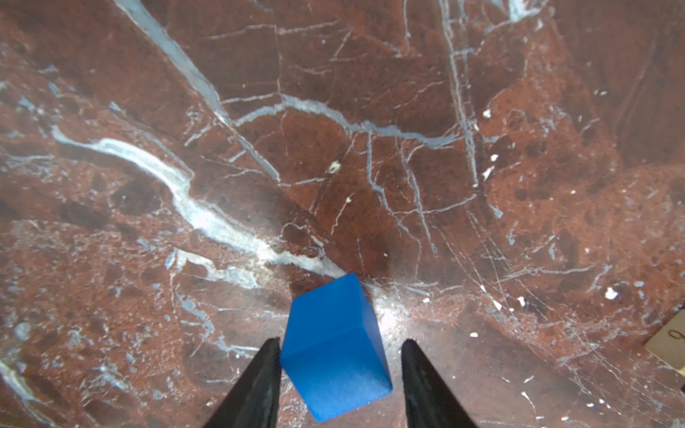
The distance from the camera to the point at <405, 62> comes out to 8.6 centimetres.
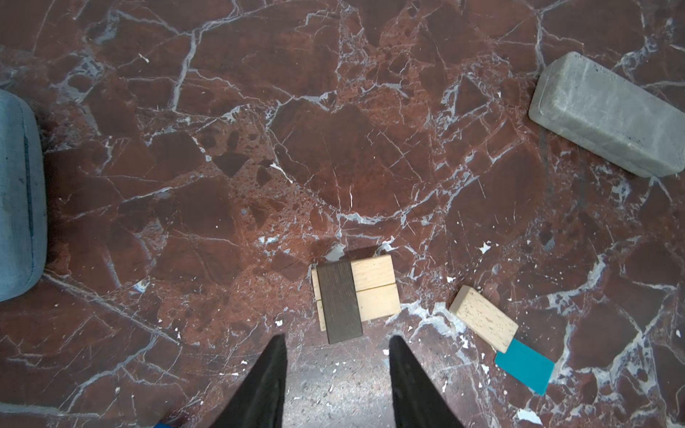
The distance from the camera to the point at <117, 223> comes out to 21.6 centimetres.
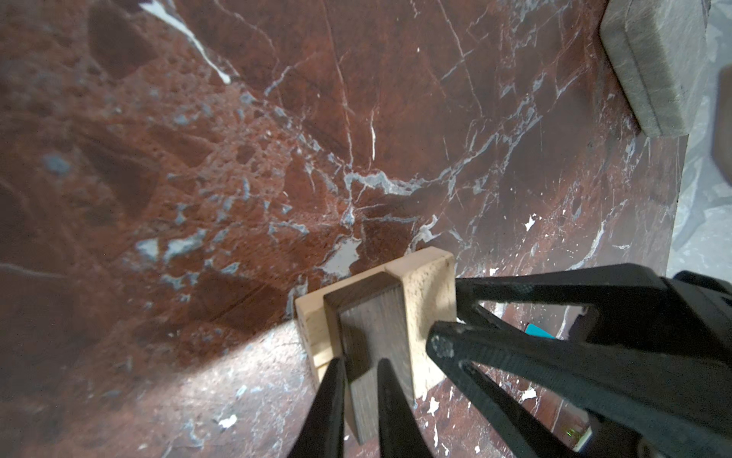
The distance from the camera to the point at <348, 210> comes out to 11.9 centimetres.
